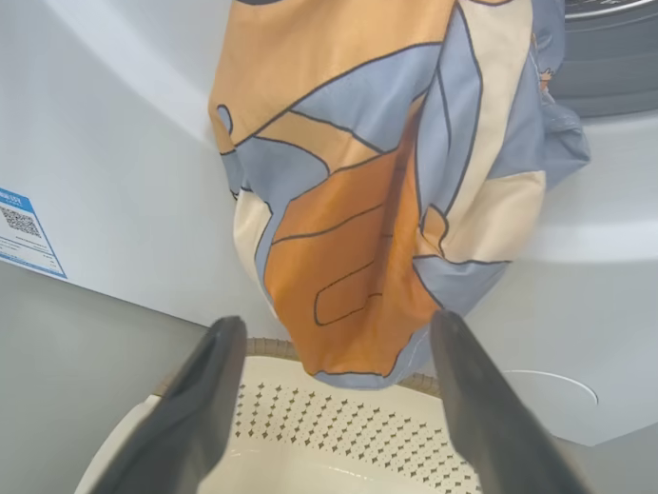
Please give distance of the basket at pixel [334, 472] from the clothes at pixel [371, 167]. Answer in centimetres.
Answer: About 30.6cm.
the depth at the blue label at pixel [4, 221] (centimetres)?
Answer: About 35.3cm.
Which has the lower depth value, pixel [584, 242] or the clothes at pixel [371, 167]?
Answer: The clothes at pixel [371, 167].
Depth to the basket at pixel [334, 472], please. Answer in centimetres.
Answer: About 38.8cm.
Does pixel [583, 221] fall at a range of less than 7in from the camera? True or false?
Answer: False.
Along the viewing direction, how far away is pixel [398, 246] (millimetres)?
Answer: About 186mm.
